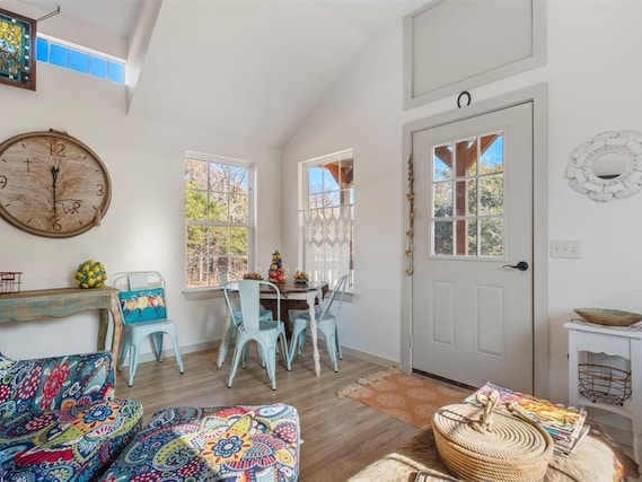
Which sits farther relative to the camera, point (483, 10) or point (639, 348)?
point (483, 10)

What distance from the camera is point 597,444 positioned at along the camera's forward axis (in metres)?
1.24

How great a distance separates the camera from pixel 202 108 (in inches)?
140

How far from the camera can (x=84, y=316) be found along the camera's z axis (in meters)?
2.99

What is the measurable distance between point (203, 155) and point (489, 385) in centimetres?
342

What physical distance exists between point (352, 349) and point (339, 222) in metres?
1.35

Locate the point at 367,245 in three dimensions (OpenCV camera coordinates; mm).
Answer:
(457, 45, 3522)

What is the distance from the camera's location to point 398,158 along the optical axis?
328cm

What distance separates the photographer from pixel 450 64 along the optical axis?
2.94 meters

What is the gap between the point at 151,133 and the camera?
11.2 ft

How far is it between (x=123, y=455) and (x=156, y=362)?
2.45 metres

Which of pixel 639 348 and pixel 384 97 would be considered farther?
pixel 384 97

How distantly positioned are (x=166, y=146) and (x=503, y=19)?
3.13 metres

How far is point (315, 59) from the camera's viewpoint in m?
3.54

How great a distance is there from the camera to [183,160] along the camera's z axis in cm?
363

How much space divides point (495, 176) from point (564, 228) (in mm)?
602

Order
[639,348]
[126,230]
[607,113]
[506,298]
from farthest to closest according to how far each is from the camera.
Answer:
[126,230] > [506,298] > [607,113] > [639,348]

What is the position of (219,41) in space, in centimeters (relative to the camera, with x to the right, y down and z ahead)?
(-90, -177, 305)

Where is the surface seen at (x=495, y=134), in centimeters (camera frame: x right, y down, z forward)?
(132, -80, 271)

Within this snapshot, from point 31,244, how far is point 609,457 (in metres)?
3.72

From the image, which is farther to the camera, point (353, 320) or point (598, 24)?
point (353, 320)

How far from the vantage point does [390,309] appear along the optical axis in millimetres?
3342

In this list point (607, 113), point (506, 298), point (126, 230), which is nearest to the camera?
point (607, 113)
